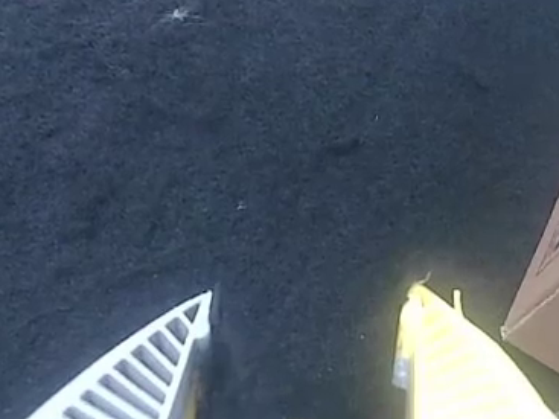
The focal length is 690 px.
From where the picture was taken, the point at (64, 211) is about 215 millimeters away.
Seen from the camera, the point at (410, 287) lies at a depth of 216 millimeters.
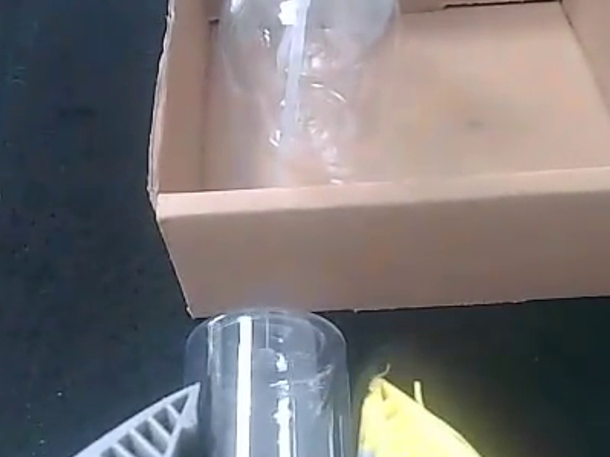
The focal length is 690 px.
From where the picture was taken, the cardboard box at (447, 243) is about 183 millimeters away.
Seen from the camera, the point at (535, 66) lies at a depth of 274 millimeters.
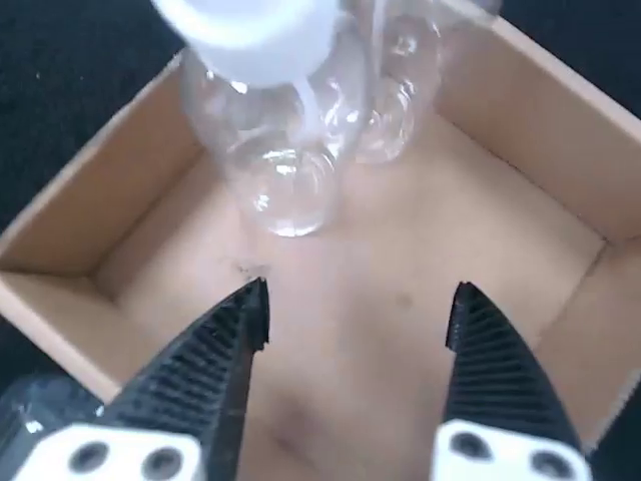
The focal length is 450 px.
From where the picture was taken, the point at (149, 113) is about 137 millimeters away.
Seen from the camera, the point at (276, 379) lies at a depth of 170 millimeters.
